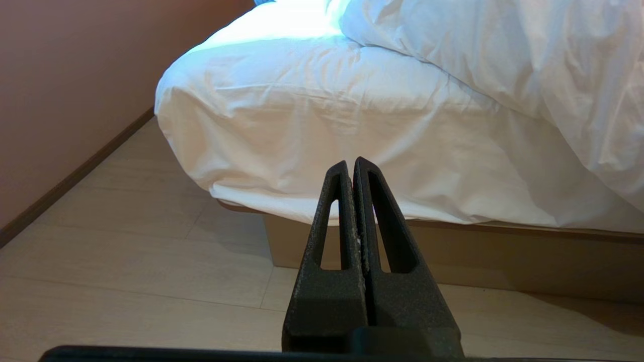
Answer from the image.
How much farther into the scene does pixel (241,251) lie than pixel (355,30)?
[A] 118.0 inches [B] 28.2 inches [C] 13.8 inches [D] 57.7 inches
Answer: [C] 13.8 inches
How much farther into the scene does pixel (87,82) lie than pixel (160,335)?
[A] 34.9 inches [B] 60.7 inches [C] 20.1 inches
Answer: [C] 20.1 inches
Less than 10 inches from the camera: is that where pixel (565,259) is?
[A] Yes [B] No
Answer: [B] No
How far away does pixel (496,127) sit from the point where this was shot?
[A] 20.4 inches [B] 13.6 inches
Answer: [A] 20.4 inches
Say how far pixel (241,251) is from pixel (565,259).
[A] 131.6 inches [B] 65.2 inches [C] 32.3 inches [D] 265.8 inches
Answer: [C] 32.3 inches
